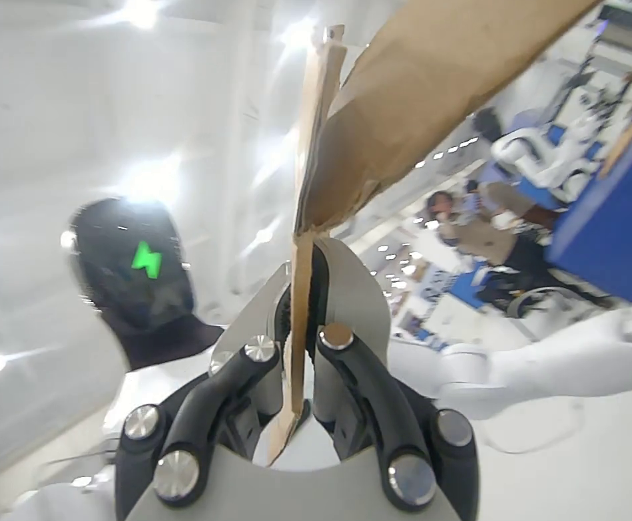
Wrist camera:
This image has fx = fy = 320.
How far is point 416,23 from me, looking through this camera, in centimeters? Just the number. 8.7
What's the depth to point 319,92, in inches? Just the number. 3.0
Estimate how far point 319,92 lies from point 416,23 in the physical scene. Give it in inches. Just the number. 1.5
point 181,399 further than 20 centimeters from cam nope
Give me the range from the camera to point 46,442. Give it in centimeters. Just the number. 428.1
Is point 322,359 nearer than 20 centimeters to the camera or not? yep
